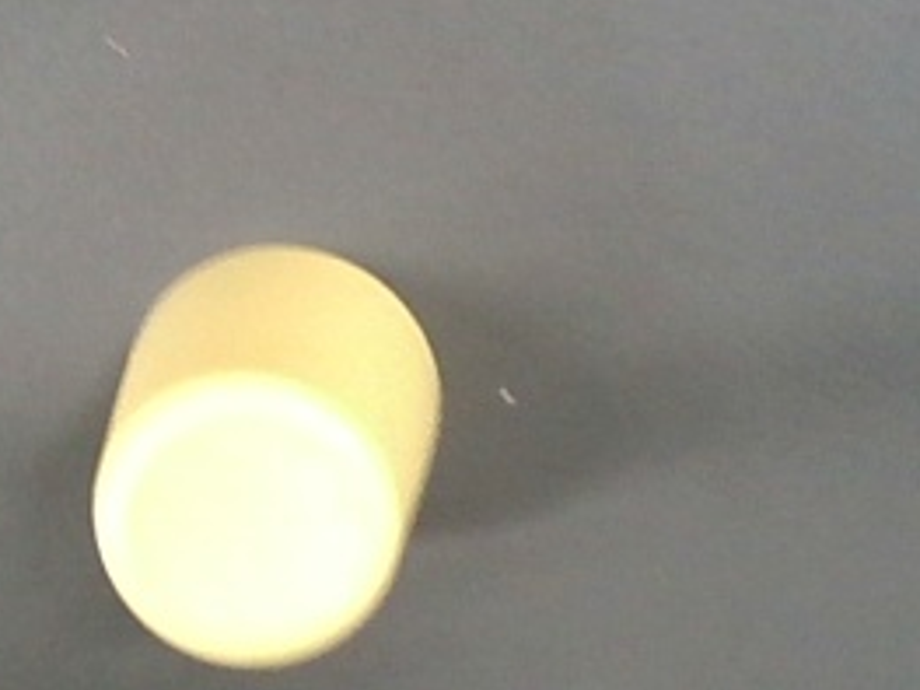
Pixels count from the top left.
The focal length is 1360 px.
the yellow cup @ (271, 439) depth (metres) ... 0.243
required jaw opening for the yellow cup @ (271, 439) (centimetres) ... 6.0
